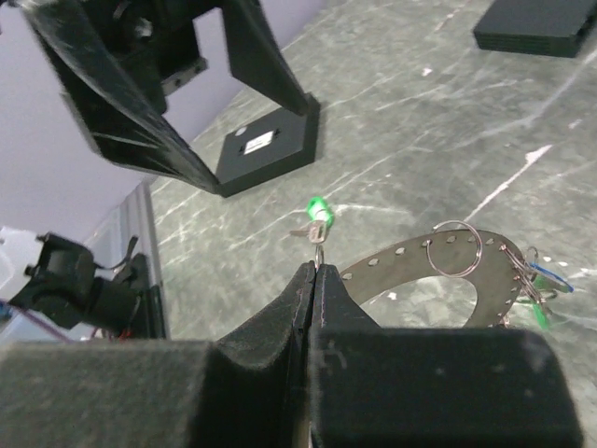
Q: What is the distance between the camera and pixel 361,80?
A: 50.8 cm
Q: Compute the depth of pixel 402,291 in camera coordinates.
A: 33.2 cm
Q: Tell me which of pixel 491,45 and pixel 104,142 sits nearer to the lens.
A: pixel 104,142
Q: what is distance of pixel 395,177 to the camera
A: 39.6 cm
